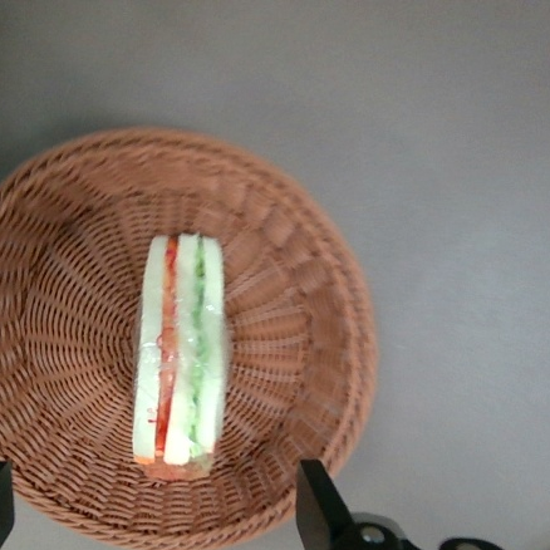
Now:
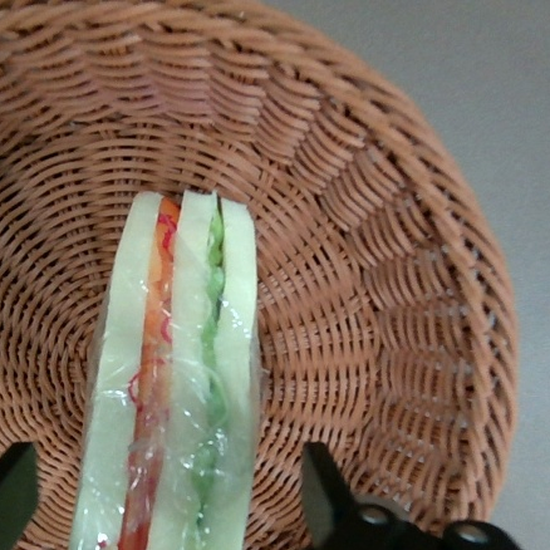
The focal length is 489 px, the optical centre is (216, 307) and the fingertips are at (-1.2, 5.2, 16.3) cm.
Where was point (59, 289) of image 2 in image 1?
[111, 296]
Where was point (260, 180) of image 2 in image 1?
[226, 221]
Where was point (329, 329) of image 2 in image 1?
[275, 308]
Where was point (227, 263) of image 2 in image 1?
[206, 274]
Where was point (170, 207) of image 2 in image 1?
[172, 244]
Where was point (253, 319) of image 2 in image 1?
[221, 303]
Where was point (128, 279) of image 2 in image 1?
[152, 287]
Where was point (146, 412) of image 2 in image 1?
[166, 352]
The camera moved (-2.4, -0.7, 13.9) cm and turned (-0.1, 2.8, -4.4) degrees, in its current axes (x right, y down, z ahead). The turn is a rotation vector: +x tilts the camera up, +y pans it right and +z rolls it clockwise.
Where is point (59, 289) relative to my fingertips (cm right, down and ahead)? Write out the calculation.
Match in image 1: (111, 296)
Lens distortion: small
With the camera's turn undone = (111, 296) rotated by (0.1, -2.8, 4.4) degrees = (87, 286)
Parallax in x = 87 - 59 = 28 px
Pixels from centre = 87 - 216 = -129 px
Depth = (focal length * move right - pixels from centre * move ahead) / parallax = (489 * (-2.4) - (-129) * 13.9) / 28 = (-1173.6 - (-1793.1)) / 28 = 619.5 / 28 = 22.1 cm
Right of the camera = (x - centre x) * depth / focal length = (59 - 216) * 22.1 / 489 = -7.1 cm
Down from the camera = (y - centre y) * depth / focal length = (289 - 307) * 22.1 / 489 = -0.8 cm
From the fingertips = (right, down, depth) - fingertips = (-7.1, -0.8, 22.1) - (-1.2, 5.2, 16.3) = (-5.9, -6.0, 5.8) cm
Between the fingers? no
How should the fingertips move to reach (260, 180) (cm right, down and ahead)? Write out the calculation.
Match in image 1: (226, 221)
Lens distortion: small
With the camera's turn undone = (226, 221) rotated by (0.1, -2.8, 4.4) degrees = (209, 220)
Parallax in x = 209 - 260 = -51 px
Pixels from centre = 209 - 216 = -7 px
Depth = (focal length * move right - pixels from centre * move ahead) / parallax = (489 * (-2.4) - (-7) * 13.9) / (-51) = (-1173.6 - (-97.3)) / (-51) = -1076.3 / (-51) = 21.1 cm
Right of the camera = (x - centre x) * depth / focal length = (260 - 216) * 21.1 / 489 = 1.9 cm
Down from the camera = (y - centre y) * depth / focal length = (180 - 307) * 21.1 / 489 = -5.5 cm
From the fingertips = (right, down, depth) - fingertips = (1.9, -5.5, 21.1) - (-1.2, 5.2, 16.3) = (3.1, -10.7, 4.8) cm
Between the fingers? no
